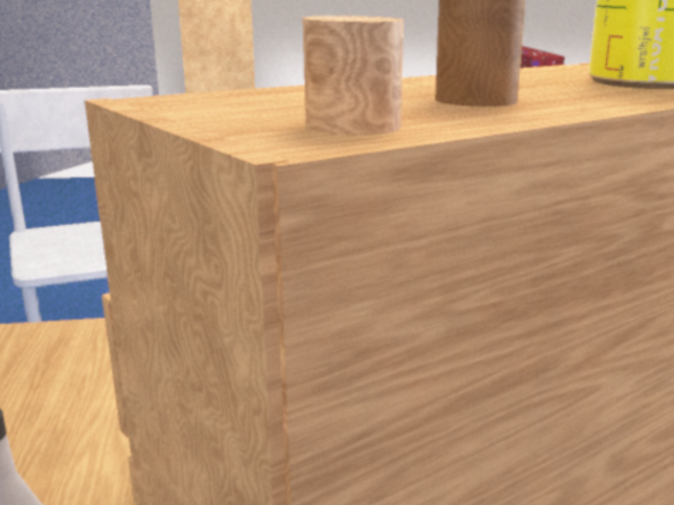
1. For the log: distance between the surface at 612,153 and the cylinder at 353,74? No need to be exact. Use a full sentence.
Taking depth into account, the surface at 612,153 and the cylinder at 353,74 are 14 cm apart.
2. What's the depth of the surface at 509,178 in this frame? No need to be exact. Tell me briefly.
The surface at 509,178 sits 33 cm from the camera.
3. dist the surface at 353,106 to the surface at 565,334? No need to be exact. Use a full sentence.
The surface at 353,106 and the surface at 565,334 are 17 cm apart.
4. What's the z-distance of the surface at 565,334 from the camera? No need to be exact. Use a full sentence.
The range from the camera to the surface at 565,334 is 38 cm.
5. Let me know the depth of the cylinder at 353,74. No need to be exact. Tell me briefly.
The scene depth at the cylinder at 353,74 is 30 cm.
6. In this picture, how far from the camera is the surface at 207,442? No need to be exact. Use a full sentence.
Measured from the camera, the surface at 207,442 is 35 cm away.
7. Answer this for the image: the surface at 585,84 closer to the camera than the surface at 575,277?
No.
